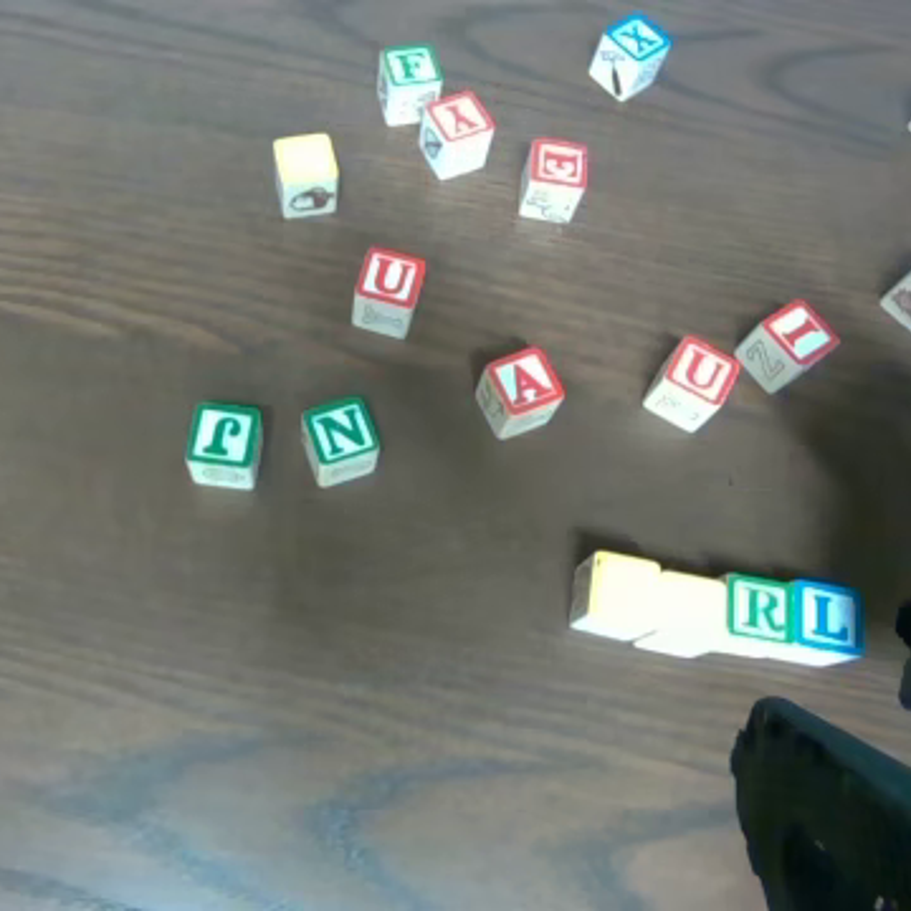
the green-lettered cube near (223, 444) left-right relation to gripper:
Left.
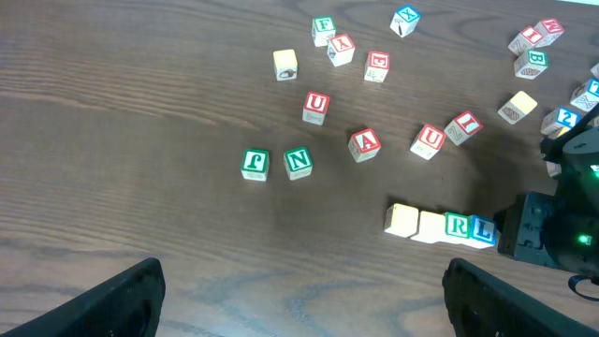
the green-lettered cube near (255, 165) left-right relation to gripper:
Left.
